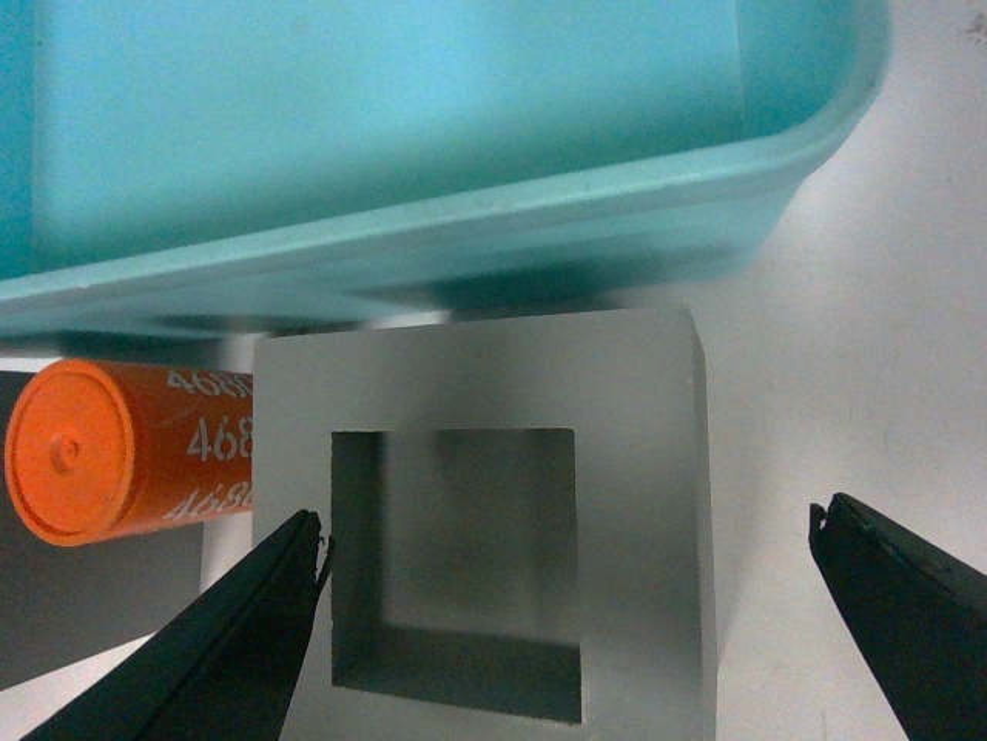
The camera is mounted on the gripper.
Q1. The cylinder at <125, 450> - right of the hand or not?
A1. no

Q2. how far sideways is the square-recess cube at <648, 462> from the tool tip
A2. Probably 0.7 inches to the right.

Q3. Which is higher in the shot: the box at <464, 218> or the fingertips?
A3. In the shot, the box at <464, 218> appears higher than the fingertips.

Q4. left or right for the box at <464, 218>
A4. From what I can see, left.

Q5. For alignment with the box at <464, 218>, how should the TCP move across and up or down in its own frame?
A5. The gripper should go 0.5 inches to the left and 1.7 inches up.

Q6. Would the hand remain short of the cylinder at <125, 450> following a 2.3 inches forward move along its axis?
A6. no

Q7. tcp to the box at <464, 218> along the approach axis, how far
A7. 0.7 inches in the pointing direction.

